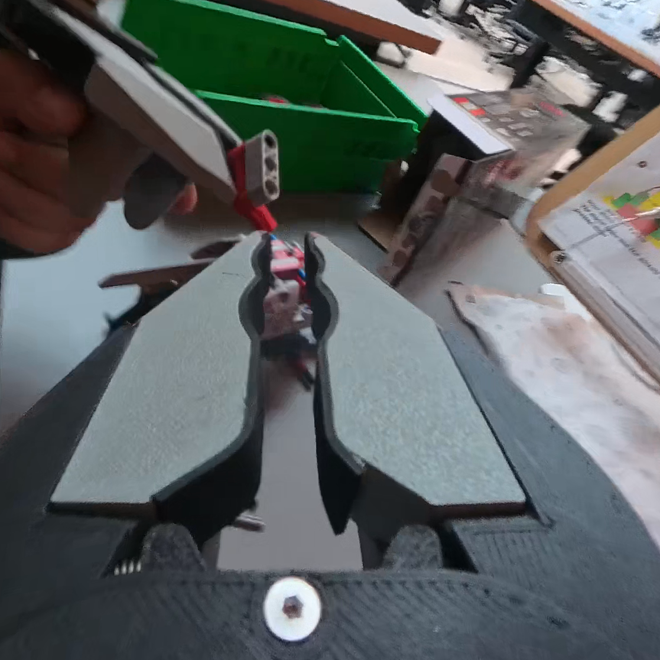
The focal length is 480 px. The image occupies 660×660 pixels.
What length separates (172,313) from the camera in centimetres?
9.7

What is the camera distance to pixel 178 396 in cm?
7.9

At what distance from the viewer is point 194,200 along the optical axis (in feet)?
0.756

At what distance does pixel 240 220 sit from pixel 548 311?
0.324 metres

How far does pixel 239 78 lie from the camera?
558 mm

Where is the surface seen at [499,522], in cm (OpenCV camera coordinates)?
(2.2, 2.4, 6.8)

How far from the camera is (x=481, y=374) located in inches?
3.50

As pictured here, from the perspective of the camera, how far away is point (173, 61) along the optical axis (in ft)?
1.643

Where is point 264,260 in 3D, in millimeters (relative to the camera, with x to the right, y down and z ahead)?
(-18, -19, 119)

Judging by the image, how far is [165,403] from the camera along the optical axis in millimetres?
78

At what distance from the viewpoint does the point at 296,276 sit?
28.6 centimetres

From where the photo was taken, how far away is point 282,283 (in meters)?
0.267

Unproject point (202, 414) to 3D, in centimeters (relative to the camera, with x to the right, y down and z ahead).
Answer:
(-2.1, 1.3, 7.7)
